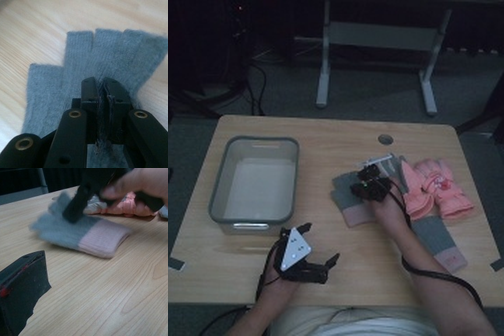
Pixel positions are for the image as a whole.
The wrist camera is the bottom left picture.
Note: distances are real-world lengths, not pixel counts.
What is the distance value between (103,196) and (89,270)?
107mm

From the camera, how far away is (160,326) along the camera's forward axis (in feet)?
0.402

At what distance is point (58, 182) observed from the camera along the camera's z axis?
51.06 inches

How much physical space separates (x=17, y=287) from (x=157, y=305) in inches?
4.98

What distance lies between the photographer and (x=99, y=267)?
0.196 meters

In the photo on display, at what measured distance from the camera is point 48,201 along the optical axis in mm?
463

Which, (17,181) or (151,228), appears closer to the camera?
(151,228)

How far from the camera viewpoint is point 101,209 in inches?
12.83

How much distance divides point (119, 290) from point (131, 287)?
0.046ft

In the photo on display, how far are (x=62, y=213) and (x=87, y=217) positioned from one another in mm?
40

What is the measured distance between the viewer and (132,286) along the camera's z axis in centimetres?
16.3

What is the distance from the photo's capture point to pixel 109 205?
0.758 ft

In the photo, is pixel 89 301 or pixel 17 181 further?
pixel 17 181

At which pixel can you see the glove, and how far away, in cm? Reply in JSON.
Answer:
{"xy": [80, 234], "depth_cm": 23.5}

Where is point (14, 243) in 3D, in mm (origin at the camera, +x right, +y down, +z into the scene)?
(-115, -15, 277)

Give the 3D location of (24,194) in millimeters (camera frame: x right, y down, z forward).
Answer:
(-443, -430, 1218)

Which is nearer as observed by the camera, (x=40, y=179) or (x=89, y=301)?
(x=89, y=301)

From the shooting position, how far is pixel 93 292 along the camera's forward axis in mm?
164
